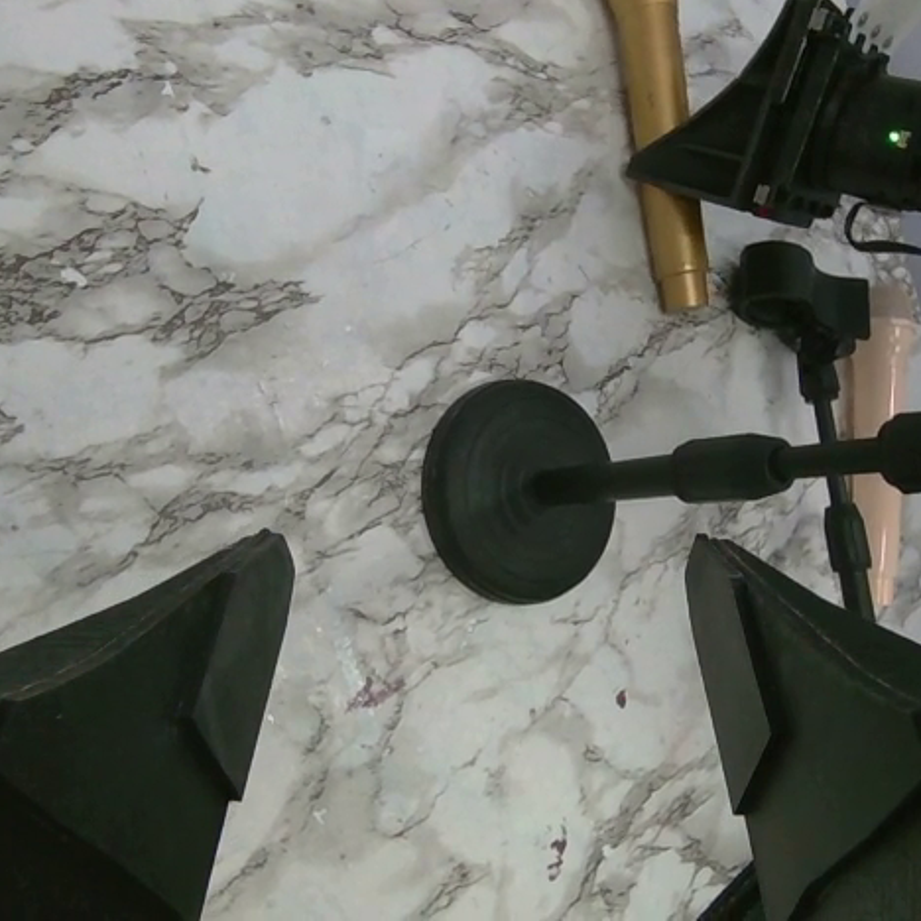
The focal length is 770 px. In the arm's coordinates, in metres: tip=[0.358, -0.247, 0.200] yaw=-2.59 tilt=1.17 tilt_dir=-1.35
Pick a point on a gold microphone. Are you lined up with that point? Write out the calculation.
Gold microphone: pixel (679, 211)
Going straight down, the gripper lands at: (209, 576)
Error right in the image ≈ 0.239 m
Error up in the image ≈ 0.212 m
Image right, in the arm's axes = (cos(yaw), sin(yaw)) = (cos(-2.59), sin(-2.59)) = (-0.852, -0.524)
Image up, in the arm's axes = (-sin(yaw), cos(yaw)) = (0.524, -0.852)
Move = error right × image right + error up × image up = 0.239 × (-0.852, -0.524) + 0.212 × (0.524, -0.852) = (-0.093, -0.306) m
Target = tip + move = (0.358, -0.247) + (-0.093, -0.306) = (0.265, -0.553) m
Distance to move = √((-0.093)² + (-0.306)²) = 0.320 m
Lined up (within 0.02 m)? 0.320 ≥ 0.02, so no
